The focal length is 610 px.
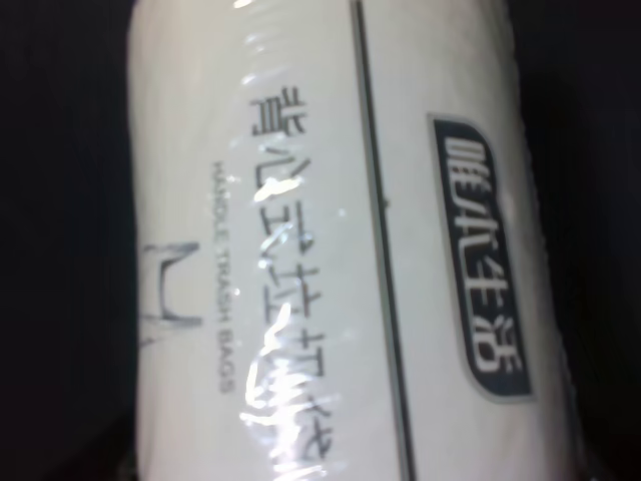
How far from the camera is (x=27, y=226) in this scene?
18.5cm

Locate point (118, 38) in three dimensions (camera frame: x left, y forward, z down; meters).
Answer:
(0.057, 0.173, -0.057)

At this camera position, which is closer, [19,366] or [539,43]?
[539,43]

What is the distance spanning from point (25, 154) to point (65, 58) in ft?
0.101

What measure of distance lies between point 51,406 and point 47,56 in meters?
0.105

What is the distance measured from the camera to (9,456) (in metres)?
0.195

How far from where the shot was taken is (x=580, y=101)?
168 mm

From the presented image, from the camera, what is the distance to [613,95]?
0.550 ft

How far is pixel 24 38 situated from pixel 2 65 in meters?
0.010

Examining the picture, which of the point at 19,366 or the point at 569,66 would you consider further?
the point at 19,366

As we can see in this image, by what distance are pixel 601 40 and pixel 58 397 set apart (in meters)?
0.189

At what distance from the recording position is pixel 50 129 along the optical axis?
0.179m

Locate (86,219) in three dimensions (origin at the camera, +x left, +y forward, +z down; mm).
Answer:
(70, 183, -6)

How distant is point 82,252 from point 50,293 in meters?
0.017

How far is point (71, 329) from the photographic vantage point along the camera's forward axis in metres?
0.189

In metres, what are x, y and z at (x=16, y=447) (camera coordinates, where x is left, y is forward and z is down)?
(0.096, 0.194, 0.065)

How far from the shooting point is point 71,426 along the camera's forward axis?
0.629 ft

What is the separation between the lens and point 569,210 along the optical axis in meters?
0.172

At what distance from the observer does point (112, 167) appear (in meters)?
0.180
